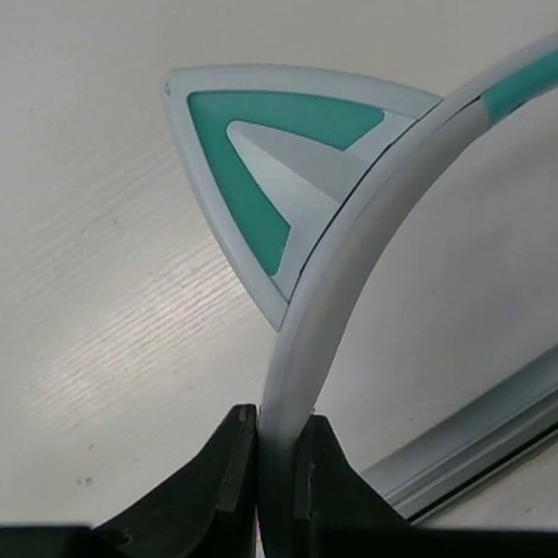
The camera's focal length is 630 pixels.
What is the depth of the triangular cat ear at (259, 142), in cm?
12.4
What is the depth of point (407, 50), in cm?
31.2
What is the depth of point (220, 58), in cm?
31.6
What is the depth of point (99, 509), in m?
0.35
